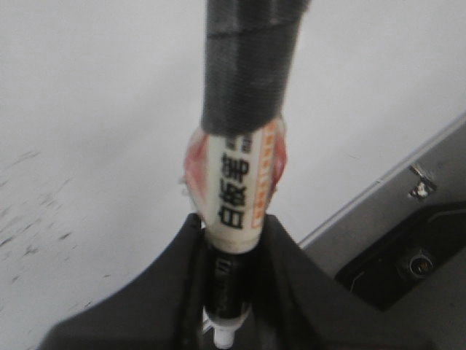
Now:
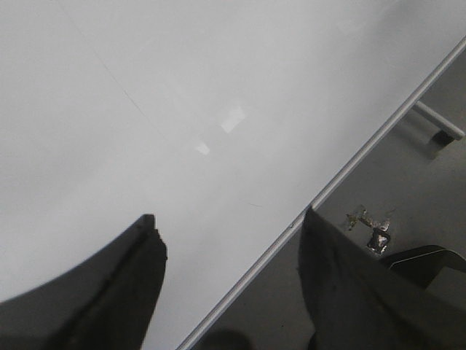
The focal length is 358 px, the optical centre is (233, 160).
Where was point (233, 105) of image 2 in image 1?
[371, 35]
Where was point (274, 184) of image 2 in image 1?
[381, 135]
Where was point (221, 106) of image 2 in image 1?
[358, 34]
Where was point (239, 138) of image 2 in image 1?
[364, 78]
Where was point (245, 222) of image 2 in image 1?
[338, 173]
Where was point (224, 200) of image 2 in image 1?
[326, 149]
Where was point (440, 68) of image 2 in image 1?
out of view
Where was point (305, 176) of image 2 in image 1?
[414, 129]
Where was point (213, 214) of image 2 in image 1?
[311, 162]
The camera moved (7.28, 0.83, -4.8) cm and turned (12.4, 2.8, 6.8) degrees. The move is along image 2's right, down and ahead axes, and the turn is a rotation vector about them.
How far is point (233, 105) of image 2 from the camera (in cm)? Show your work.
Same point in image 1: (371, 35)
Lens distortion: small
Corrected for the turn = (371, 35) rotated by (-12.4, -2.8, -6.8) degrees = (334, 105)
Shift in x = 334 - 233 = 101 px
Pixels from centre = 334 - 233 = 101 px
Depth = (focal length × move right - pixels from centre × move ahead) / shift = (358 × 7.28 - 101 × (-4.8)) / 101 = (2606.24 - (-484.8)) / 101 = 3091.04 / 101 = 30.6 cm
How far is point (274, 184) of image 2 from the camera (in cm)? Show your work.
Same point in image 1: (381, 135)
Lens distortion: small
Corrected for the turn = (381, 135) rotated by (-12.4, -2.8, -6.8) degrees = (362, 196)
Shift in x = 362 - 274 = 88 px
Pixels from centre = 362 - 233 = 129 px
Depth = (focal length × move right - pixels from centre × move ahead) / shift = (358 × 7.28 - 129 × (-4.8)) / 88 = (2606.24 - (-619.2)) / 88 = 3225.44 / 88 = 36.7 cm
